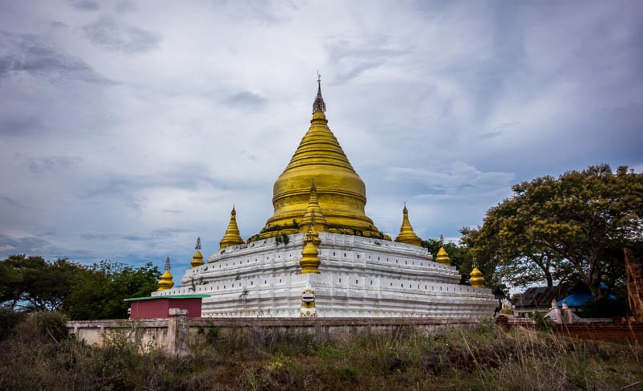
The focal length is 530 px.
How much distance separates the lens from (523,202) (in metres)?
30.4

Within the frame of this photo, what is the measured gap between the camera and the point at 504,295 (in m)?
43.3

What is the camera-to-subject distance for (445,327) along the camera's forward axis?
17.9 metres

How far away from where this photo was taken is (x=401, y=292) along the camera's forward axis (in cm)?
2659

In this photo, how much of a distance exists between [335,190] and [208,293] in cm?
963

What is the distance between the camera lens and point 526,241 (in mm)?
29500

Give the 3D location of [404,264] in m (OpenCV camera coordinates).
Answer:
(4.59, 3.85, 29.52)

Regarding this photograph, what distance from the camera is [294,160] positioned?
1394 inches

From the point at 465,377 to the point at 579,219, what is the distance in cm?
2052

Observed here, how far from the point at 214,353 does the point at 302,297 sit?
1012 centimetres

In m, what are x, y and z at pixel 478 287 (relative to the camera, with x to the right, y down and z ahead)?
(9.48, 5.55, 32.12)

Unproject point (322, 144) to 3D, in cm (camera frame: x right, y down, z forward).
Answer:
(4, -342, 3528)

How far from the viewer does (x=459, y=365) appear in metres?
11.7

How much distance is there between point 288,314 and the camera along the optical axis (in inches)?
934

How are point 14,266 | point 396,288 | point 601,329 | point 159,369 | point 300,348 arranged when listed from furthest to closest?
point 14,266 > point 396,288 > point 601,329 > point 300,348 > point 159,369

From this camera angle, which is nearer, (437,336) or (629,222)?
(437,336)

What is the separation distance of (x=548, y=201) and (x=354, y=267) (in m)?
11.1

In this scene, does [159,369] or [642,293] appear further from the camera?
[642,293]

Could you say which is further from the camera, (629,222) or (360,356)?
(629,222)

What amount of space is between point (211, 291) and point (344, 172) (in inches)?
442

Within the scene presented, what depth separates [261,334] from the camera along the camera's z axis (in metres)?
13.7

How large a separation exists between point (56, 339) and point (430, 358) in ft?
39.6

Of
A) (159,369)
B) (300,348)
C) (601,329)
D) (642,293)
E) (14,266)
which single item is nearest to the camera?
(159,369)
